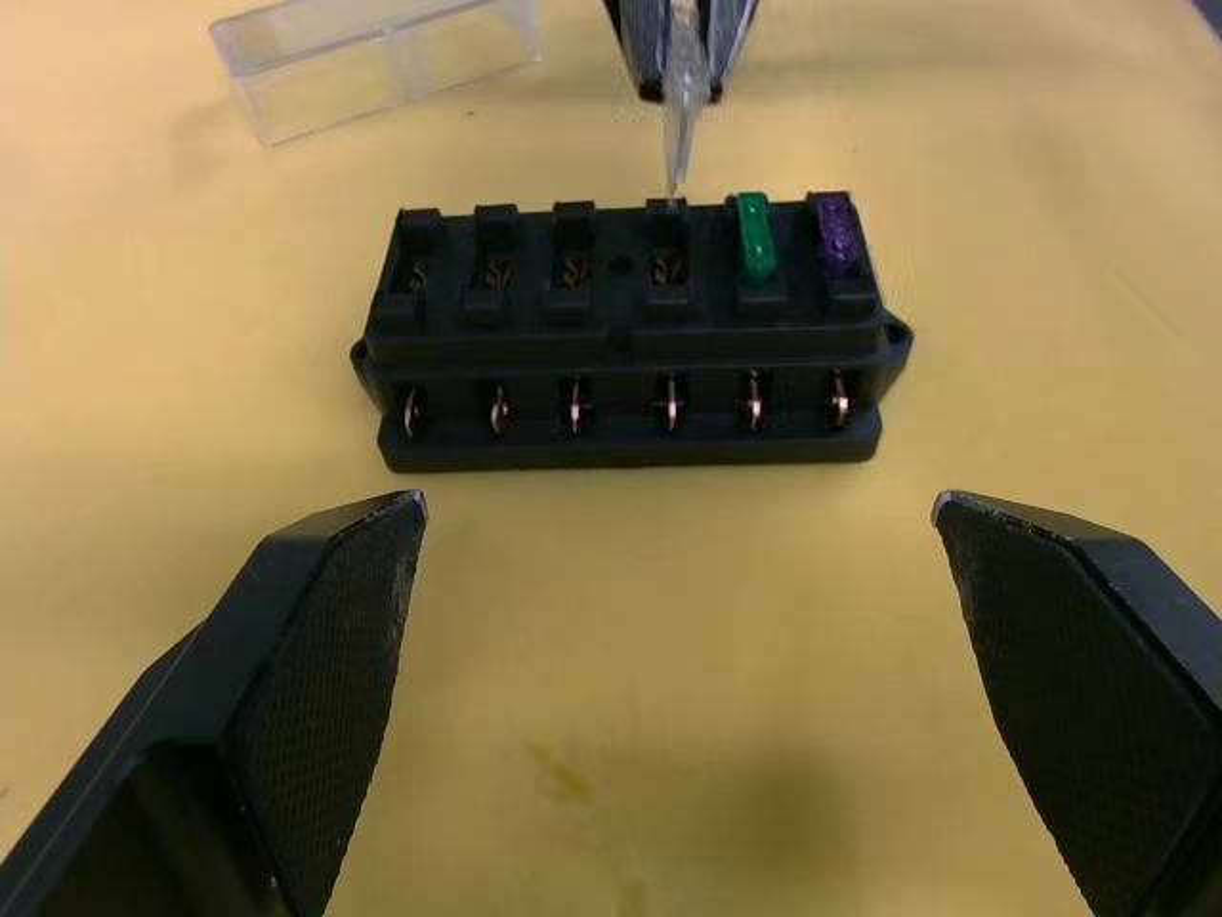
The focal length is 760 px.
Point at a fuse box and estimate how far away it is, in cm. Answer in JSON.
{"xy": [631, 342], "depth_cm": 12.8}
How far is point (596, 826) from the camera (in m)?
0.109
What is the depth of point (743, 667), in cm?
12.0
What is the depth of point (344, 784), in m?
0.072
